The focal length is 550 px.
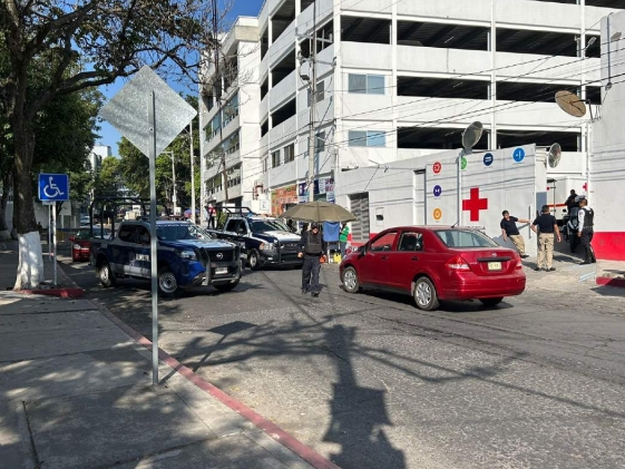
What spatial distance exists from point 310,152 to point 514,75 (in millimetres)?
15801

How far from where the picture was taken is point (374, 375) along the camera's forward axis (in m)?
6.03

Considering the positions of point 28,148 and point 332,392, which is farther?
point 28,148

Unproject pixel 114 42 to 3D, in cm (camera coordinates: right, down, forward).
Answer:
(-473, -457, 1301)

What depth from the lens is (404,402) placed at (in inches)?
203

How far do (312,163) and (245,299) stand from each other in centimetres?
1406

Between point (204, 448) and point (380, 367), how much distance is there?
2.89m

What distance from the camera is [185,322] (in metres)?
9.42

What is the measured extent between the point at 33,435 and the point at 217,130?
5538 cm

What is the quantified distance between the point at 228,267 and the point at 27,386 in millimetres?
7208

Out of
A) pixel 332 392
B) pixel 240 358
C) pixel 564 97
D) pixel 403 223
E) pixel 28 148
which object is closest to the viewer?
pixel 332 392

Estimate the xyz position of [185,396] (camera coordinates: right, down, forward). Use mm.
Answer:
(-1195, 1520, 5140)

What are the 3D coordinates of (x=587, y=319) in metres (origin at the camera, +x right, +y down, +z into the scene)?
(4.72, 1.45, 9.51)

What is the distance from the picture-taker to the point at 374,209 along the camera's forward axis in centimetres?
2575

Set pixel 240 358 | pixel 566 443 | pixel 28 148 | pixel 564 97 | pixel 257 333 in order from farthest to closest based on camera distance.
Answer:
1. pixel 564 97
2. pixel 28 148
3. pixel 257 333
4. pixel 240 358
5. pixel 566 443

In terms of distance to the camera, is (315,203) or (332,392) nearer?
(332,392)

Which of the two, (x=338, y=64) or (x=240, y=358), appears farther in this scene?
(x=338, y=64)

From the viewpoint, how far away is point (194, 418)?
15.0ft

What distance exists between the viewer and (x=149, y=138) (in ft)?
18.0

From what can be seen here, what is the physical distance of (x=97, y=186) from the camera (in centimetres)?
7569

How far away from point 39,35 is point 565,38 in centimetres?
3329

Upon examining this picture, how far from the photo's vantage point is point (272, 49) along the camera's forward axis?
1543 inches

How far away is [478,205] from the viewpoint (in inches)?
761
